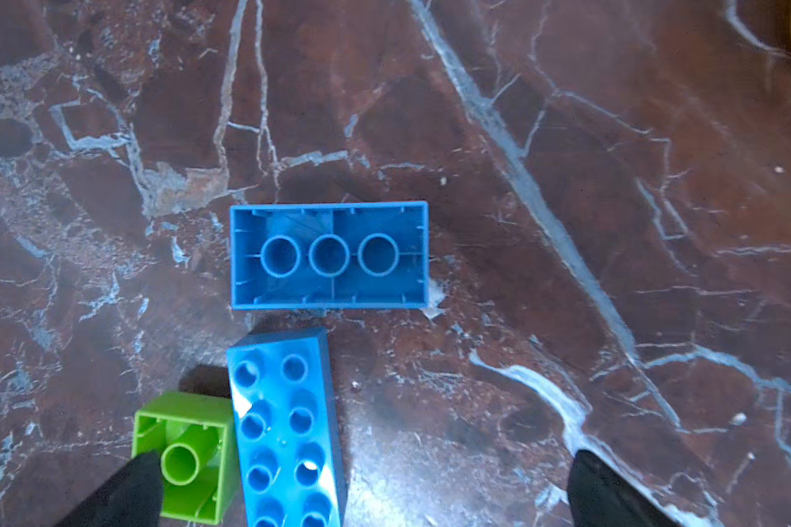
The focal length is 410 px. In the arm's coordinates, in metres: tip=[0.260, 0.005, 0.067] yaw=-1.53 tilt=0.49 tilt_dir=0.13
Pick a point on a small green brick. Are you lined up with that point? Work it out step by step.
Small green brick: at (188, 459)
Spot straight below the gripper: (367, 390)
Gap right in the image ≈ -0.063 m
Gap up in the image ≈ -0.018 m
Image right, in the arm's axes = (cos(yaw), sin(yaw)) = (cos(-1.53), sin(-1.53)) = (0.041, -0.999)
Image up, in the arm's axes = (-sin(yaw), cos(yaw)) = (0.999, 0.041)
Move = gap right × image right + gap up × image up = -0.063 × (0.041, -0.999) + (-0.018) × (0.999, 0.041) = (-0.021, 0.062) m
Target = tip + move = (0.260, 0.005) + (-0.021, 0.062) = (0.239, 0.067) m
Distance to move = √((-0.021)² + 0.062²) = 0.065 m
Lined up (within 0.02 m)? 0.065 ≥ 0.02, so no
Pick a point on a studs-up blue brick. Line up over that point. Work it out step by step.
Studs-up blue brick: at (286, 436)
Spot straight below the gripper: (367, 390)
Gap right in the image ≈ -0.026 m
Gap up in the image ≈ -0.009 m
Image right, in the arm's axes = (cos(yaw), sin(yaw)) = (cos(-1.53), sin(-1.53)) = (0.041, -0.999)
Image up, in the arm's axes = (-sin(yaw), cos(yaw)) = (0.999, 0.041)
Move = gap right × image right + gap up × image up = -0.026 × (0.041, -0.999) + (-0.009) × (0.999, 0.041) = (-0.010, 0.026) m
Target = tip + move = (0.260, 0.005) + (-0.010, 0.026) = (0.250, 0.031) m
Distance to move = √((-0.010)² + 0.026²) = 0.028 m
Lined up already (within 0.02 m)? 0.028 ≥ 0.02, so no
